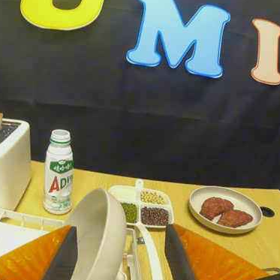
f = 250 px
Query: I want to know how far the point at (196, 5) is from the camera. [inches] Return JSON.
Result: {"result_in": 29}
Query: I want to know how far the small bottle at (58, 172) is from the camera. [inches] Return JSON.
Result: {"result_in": 17}
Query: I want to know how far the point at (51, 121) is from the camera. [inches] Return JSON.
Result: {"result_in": 31}
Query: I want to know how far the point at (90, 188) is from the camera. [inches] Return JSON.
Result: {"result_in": 24}
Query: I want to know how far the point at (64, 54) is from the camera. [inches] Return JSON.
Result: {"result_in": 28}
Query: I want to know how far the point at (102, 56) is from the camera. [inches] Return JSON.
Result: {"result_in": 29}
